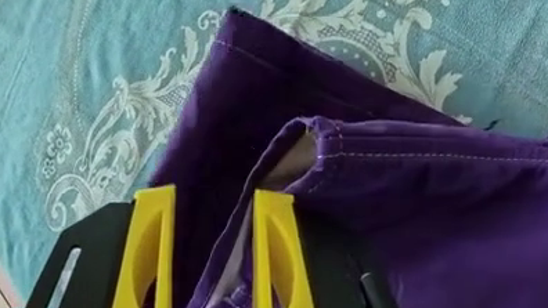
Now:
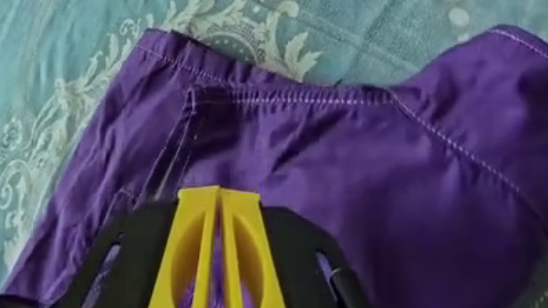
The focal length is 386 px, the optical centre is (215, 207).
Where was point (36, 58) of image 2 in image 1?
[82, 52]
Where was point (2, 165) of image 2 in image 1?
[49, 179]
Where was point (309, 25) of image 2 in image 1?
[446, 41]
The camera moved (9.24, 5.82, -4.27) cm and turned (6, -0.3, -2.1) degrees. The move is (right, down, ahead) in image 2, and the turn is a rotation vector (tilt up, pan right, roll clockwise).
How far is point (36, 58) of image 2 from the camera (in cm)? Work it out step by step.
Match in image 1: (82, 52)
Lens distortion: too large to triangulate
Depth by eye ~ 44.5 cm
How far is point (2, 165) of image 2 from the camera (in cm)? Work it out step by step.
Match in image 1: (49, 179)
Lens distortion: too large to triangulate
Depth by eye ~ 46.8 cm
